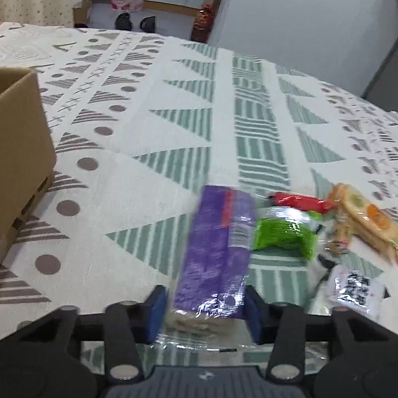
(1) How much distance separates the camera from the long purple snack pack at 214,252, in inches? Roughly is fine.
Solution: 6 in
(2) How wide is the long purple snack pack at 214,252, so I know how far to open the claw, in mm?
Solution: 36 mm
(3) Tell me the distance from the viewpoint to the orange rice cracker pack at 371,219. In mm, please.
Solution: 239 mm
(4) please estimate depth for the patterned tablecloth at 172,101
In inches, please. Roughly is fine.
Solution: 12 in
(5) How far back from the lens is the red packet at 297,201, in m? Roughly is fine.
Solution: 0.22 m
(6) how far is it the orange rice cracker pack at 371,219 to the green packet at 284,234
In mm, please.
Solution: 113 mm
